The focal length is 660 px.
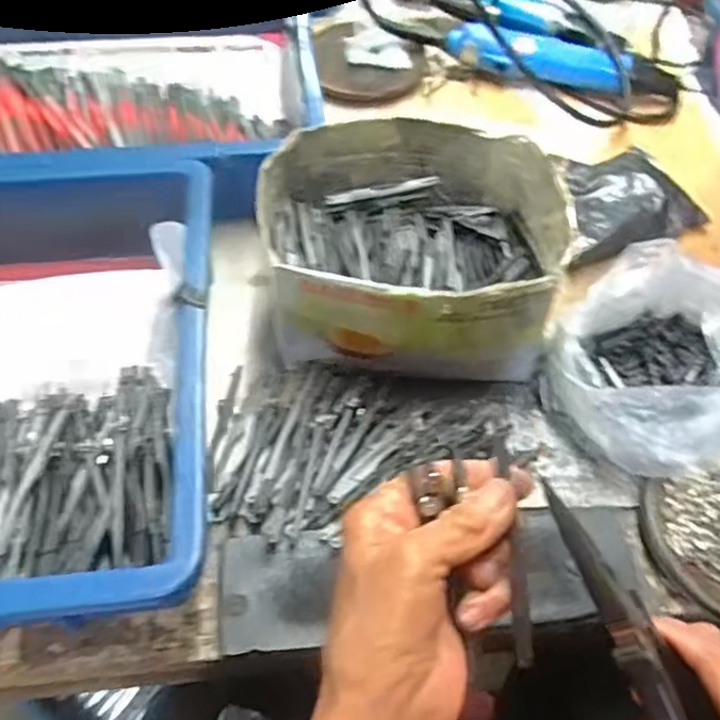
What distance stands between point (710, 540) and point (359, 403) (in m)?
0.209

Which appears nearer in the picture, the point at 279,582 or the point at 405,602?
the point at 405,602

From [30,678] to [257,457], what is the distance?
154 mm

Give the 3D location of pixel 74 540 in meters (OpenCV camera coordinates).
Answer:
(-0.138, 0.087, 0.319)

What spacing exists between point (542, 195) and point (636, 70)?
279mm

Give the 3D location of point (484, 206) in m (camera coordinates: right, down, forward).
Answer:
(0.088, -0.109, 0.466)

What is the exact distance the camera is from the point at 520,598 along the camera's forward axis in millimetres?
270

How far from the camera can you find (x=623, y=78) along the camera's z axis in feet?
1.889

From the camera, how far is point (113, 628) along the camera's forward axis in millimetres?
335

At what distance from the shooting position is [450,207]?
0.470 metres

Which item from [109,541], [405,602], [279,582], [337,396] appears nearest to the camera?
[405,602]

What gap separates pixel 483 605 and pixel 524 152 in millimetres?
281

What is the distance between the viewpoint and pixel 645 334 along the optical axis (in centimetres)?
43.0

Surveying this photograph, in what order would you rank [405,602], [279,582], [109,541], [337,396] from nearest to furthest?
[405,602], [109,541], [279,582], [337,396]

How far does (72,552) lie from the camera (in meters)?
0.316

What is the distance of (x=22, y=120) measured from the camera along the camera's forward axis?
1.526 ft

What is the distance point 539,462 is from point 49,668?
0.284 meters

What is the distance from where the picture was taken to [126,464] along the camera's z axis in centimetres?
31.7

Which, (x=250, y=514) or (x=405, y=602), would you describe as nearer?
(x=405, y=602)

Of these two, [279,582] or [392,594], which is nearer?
[392,594]

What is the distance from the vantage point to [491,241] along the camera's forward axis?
438 millimetres

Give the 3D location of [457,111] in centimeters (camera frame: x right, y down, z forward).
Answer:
(8.8, -22.5, 59.8)

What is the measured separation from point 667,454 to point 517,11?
1.511ft
